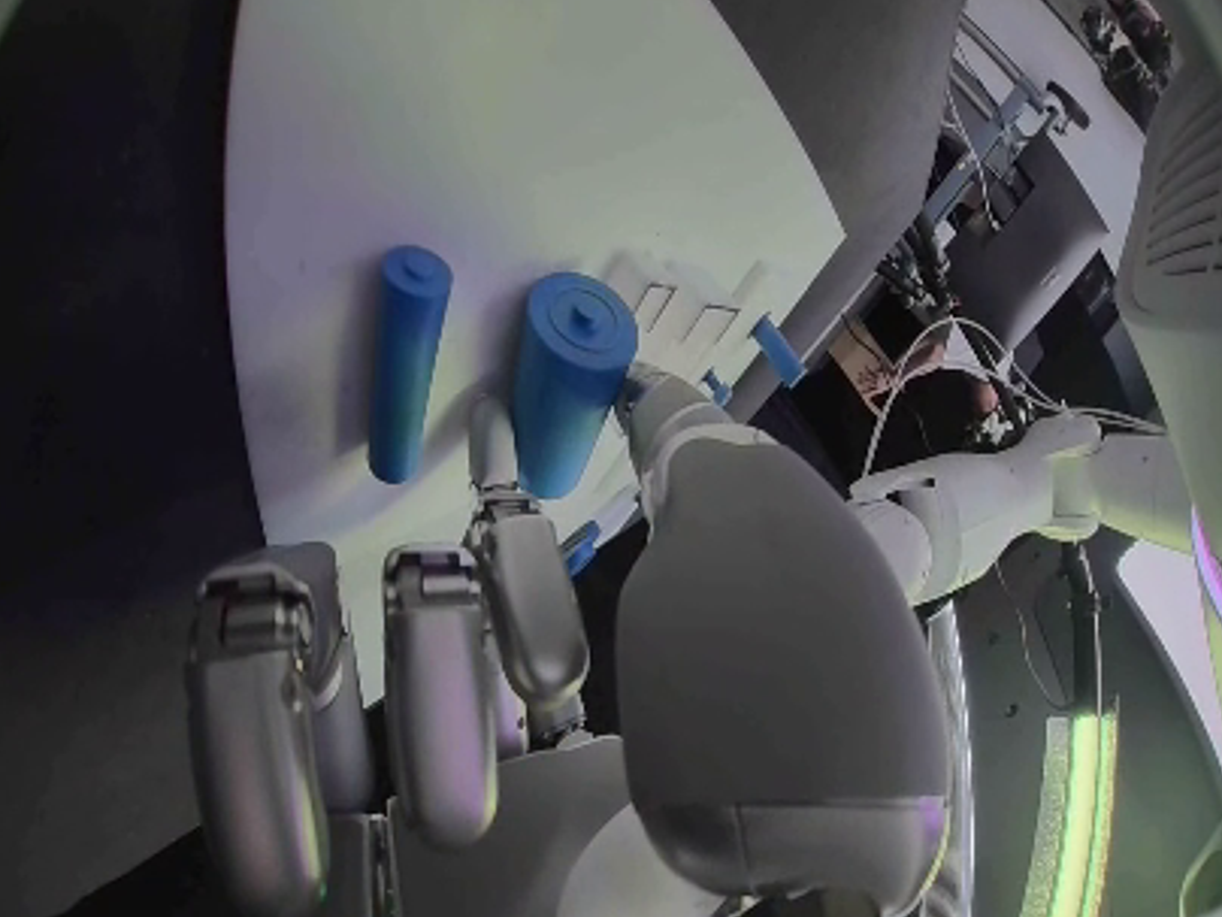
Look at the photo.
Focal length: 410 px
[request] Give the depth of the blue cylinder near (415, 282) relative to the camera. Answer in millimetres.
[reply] 69 mm
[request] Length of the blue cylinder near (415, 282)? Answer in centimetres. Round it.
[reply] 5 cm
